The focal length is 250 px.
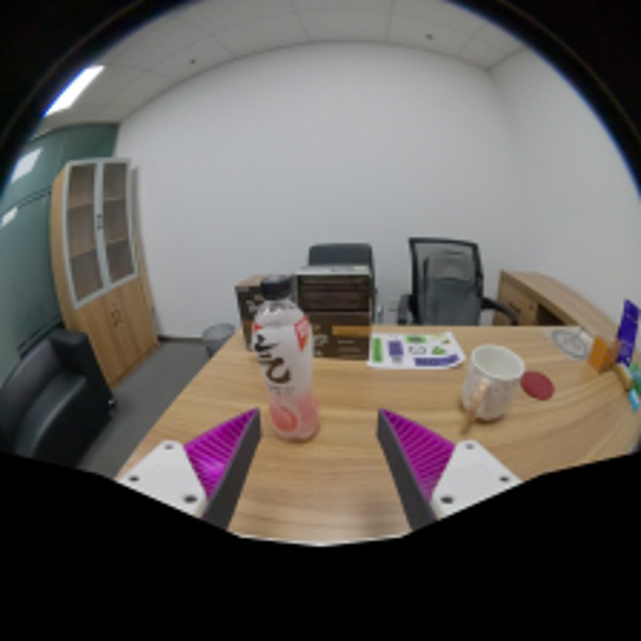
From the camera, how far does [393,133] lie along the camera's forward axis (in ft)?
4.022

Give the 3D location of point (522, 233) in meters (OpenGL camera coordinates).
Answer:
(1.516, 0.651, -1.320)

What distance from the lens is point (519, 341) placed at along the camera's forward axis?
18.54 inches

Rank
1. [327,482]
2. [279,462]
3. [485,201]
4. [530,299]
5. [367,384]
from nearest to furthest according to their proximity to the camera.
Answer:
[327,482] → [279,462] → [367,384] → [530,299] → [485,201]

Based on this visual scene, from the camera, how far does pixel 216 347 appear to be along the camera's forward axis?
165.0cm

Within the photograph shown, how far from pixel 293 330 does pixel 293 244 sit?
1.490 metres

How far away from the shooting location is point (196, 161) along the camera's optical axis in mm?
1430

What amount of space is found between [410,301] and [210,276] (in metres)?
1.460

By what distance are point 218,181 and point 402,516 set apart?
6.391ft

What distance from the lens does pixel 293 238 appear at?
63.62 inches

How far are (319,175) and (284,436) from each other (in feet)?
5.094

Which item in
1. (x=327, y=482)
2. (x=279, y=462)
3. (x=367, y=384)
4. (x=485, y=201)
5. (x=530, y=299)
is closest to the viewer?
(x=327, y=482)

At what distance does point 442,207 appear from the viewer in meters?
1.390

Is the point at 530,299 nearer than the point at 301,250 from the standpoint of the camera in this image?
Yes

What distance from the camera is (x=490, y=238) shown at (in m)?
1.403

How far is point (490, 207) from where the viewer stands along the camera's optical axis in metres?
1.311

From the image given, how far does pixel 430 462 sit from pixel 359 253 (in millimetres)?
1347

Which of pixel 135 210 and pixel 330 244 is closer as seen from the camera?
pixel 330 244

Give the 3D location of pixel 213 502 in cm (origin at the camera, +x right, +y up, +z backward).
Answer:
(-3.9, -6.5, -6.5)

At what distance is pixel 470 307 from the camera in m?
1.057

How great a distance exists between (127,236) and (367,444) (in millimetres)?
2313

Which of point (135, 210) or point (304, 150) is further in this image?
point (135, 210)

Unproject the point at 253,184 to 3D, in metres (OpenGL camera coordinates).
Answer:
(-0.461, 0.919, -1.483)
